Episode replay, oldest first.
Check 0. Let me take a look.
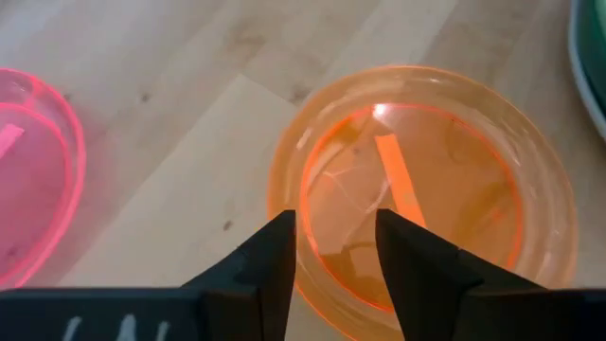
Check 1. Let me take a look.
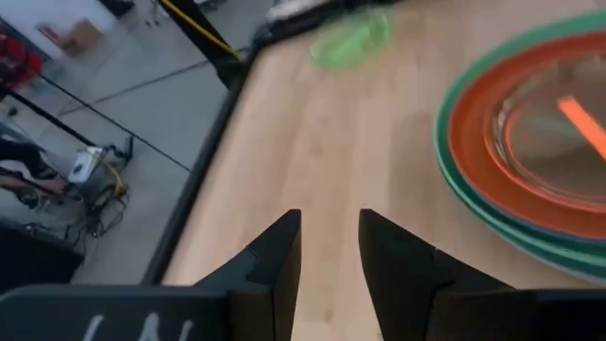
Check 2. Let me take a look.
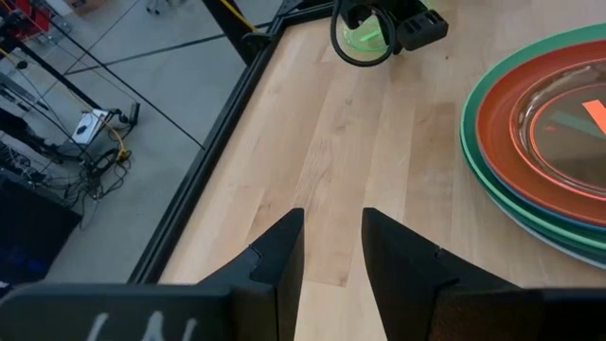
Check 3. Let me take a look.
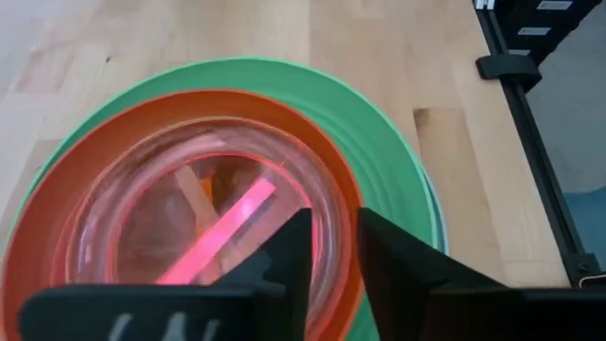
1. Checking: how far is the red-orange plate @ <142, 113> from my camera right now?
20.1 centimetres from the camera.
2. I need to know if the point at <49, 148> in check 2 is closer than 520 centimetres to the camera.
yes
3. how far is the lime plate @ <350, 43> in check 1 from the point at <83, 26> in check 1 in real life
My estimate is 662.2 centimetres.
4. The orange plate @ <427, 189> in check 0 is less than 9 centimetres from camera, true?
no
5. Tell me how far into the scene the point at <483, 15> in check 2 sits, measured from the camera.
Roughly 45.3 centimetres.
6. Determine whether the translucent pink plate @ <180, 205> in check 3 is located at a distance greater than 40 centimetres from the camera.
no
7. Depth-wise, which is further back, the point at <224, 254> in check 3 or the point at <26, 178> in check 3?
The point at <26, 178> in check 3, it's more distant.
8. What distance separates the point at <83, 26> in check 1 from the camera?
Roughly 529.0 centimetres from the viewpoint.
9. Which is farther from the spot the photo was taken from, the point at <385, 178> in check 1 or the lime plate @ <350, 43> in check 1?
My answer is the lime plate @ <350, 43> in check 1.
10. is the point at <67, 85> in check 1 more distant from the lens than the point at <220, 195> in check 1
yes
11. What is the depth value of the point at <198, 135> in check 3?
20.2 centimetres from the camera.
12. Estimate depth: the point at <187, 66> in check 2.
Its depth is about 285.6 centimetres.
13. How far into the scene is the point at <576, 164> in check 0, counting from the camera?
Somewhere near 17.3 centimetres.
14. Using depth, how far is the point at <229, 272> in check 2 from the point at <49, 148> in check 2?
I'd say 330.6 centimetres.
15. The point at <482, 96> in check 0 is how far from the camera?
About 18.8 centimetres.
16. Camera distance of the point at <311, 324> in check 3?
14.7 centimetres or so.
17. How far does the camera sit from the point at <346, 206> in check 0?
Close to 16.4 centimetres.
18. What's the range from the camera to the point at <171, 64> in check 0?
Depth: 19.8 centimetres.
